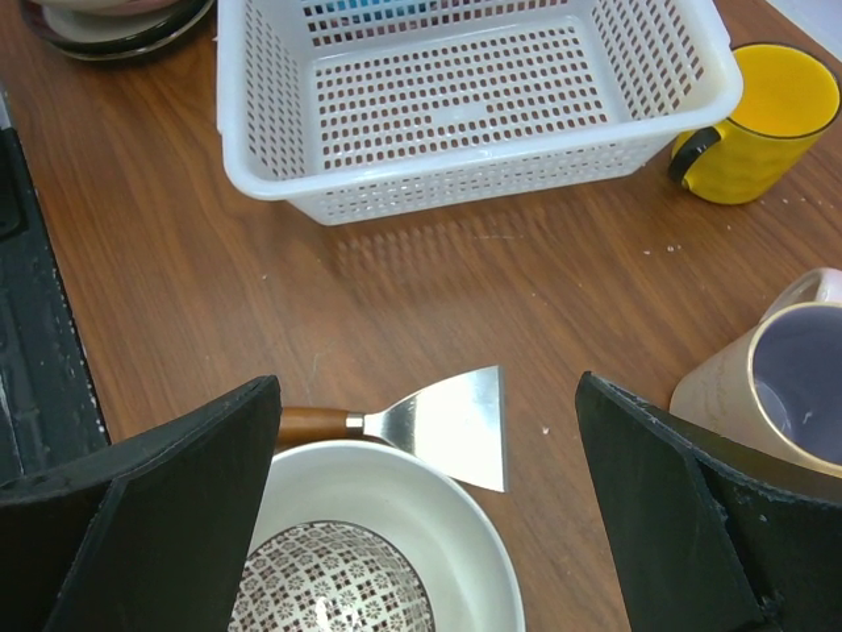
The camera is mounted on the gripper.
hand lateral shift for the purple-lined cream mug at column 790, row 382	23 cm right.
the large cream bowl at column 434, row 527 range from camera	31 cm.
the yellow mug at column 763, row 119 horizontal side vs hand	Right.
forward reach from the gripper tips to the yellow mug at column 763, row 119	27 cm.
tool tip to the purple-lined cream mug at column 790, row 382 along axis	10 cm.
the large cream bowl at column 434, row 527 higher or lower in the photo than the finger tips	Lower.
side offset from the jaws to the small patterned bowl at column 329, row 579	6 cm left.
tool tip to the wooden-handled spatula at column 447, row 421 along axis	10 cm.
